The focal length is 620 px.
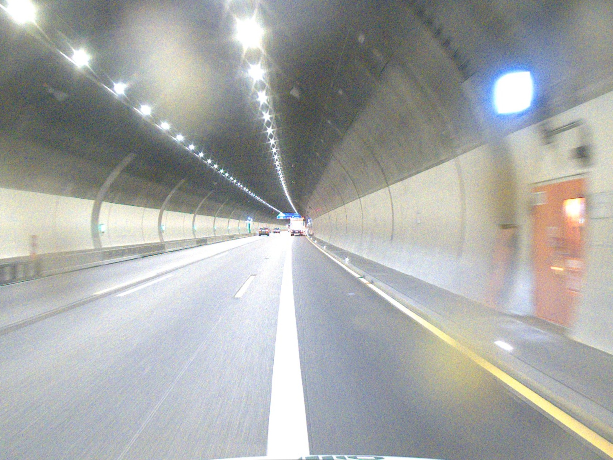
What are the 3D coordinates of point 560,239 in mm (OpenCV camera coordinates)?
(3769, 127, 9193)

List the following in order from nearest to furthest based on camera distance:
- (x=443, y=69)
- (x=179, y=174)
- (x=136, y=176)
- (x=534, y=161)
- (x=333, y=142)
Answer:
(x=534, y=161) → (x=443, y=69) → (x=333, y=142) → (x=136, y=176) → (x=179, y=174)

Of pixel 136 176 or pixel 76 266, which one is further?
pixel 136 176

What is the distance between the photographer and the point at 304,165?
50.9 meters

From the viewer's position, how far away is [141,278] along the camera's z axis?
1880cm

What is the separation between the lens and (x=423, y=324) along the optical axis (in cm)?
994

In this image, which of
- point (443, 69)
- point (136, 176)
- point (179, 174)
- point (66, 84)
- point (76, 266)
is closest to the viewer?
point (443, 69)

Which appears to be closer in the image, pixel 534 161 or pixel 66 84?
pixel 534 161

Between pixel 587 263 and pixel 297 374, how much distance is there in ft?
14.6

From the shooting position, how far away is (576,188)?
877cm

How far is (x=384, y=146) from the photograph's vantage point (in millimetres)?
21673

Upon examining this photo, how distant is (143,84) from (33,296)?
17014mm

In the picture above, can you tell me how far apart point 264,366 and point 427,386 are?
1.84 metres

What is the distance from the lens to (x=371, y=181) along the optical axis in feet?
92.0

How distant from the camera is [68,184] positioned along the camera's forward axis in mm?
33927

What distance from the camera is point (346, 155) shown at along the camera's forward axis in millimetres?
30401

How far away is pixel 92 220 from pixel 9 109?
17.2m

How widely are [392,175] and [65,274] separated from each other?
1177cm

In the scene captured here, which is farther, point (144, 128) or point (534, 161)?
point (144, 128)

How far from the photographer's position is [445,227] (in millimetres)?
16071

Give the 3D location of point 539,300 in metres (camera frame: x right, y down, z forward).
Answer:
(3.79, 1.10, 10.10)

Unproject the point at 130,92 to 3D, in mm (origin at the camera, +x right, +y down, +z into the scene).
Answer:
(-8337, -6197, 29134)

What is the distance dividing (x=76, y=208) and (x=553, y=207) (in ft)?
106
